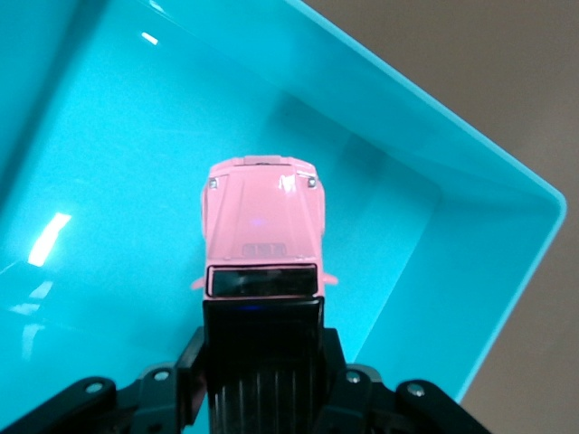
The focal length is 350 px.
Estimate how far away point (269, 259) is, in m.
0.13
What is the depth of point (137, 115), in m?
0.23
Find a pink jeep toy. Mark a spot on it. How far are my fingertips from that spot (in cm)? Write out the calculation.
Where the fingertips would meet: pixel (268, 345), depth ≈ 16.4 cm
Pink jeep toy: pixel (262, 202), depth ≈ 13.9 cm
Ahead = object depth − fingertip depth = 13.9 − 16.4 = -2.5 cm
Right of the fingertips ≈ -0.1 cm
Down from the fingertips ≈ -6.6 cm
Distance = √(ahead² + right² + down²) = √((-2.5)² + (-0.1)² + (-6.6)²) = 7.1 cm
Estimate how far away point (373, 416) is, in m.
0.10
